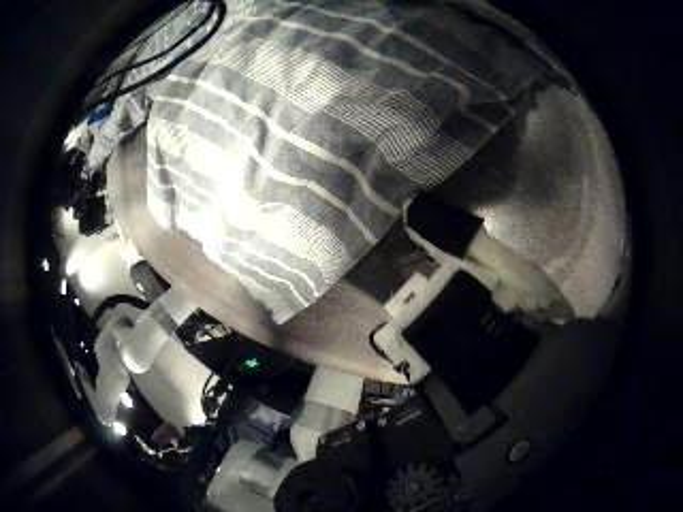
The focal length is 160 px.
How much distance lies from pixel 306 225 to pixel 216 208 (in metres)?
0.07

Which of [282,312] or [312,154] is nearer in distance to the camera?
[312,154]

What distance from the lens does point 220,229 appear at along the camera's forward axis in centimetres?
10.0

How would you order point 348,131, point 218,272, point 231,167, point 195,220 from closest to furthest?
point 348,131, point 231,167, point 195,220, point 218,272

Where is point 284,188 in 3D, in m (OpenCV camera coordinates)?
(-0.025, -0.031, 0.075)

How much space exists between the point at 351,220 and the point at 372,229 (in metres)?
0.01

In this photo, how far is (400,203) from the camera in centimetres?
6.5

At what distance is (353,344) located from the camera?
0.13 m

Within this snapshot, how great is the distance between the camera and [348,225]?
7.6 centimetres

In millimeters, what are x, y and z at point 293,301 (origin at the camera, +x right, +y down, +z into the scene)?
(-33, 39, 121)

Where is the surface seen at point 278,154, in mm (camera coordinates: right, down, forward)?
(-27, -46, 66)

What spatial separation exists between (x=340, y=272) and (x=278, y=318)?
9.1 centimetres

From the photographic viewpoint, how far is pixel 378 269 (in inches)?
3.32

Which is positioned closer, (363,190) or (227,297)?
(363,190)

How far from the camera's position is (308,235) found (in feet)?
0.28

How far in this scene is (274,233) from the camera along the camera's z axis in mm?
91

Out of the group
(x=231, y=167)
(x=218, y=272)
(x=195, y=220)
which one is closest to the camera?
(x=231, y=167)

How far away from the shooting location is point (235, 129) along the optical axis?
0.06m

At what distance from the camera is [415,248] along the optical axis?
0.07 m

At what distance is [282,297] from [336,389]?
0.21 meters

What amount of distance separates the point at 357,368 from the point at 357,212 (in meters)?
0.18

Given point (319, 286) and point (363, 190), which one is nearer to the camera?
point (363, 190)

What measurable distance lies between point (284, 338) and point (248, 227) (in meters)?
0.14
